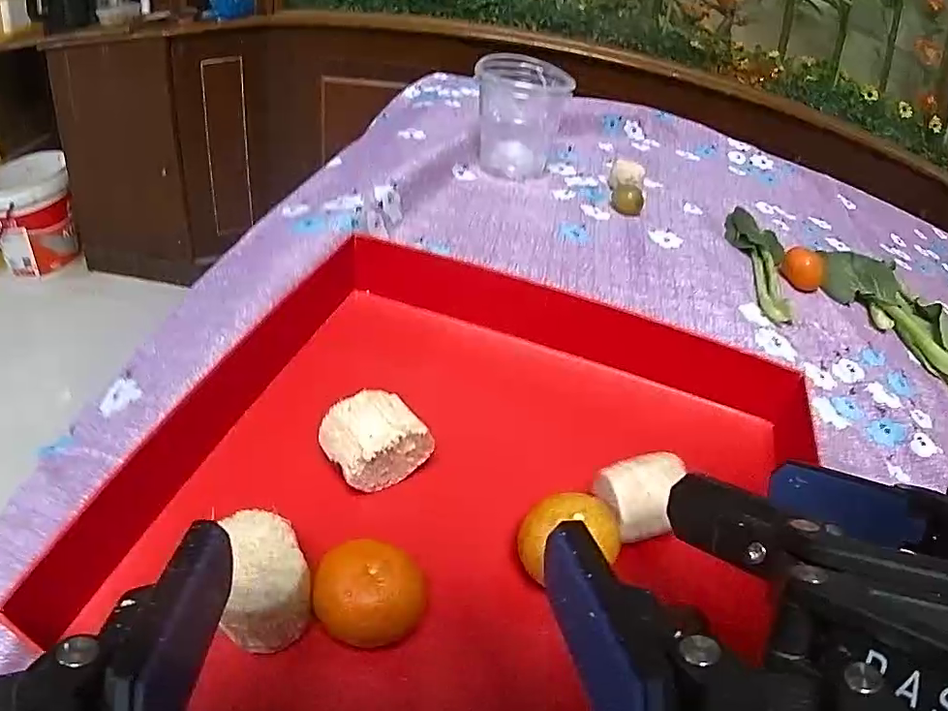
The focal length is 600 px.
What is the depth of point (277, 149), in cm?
143.4
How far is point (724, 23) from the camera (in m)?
1.011
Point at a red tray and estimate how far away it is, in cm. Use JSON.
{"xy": [534, 387], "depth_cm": 26.0}
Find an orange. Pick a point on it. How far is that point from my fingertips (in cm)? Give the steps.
Where the fingertips would meet: at (388, 529), depth ≈ 13.1 cm
Orange: at (367, 584), depth ≈ 16.0 cm
Forward = object depth - fingertip depth = 16.0 - 13.1 = 2.9 cm
Right of the fingertips ≈ -0.6 cm
Down from the fingertips ≈ 2.4 cm
Distance = √(forward² + right² + down²) = √(2.9² + (-0.6)² + 2.4²) = 3.8 cm
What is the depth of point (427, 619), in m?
0.177
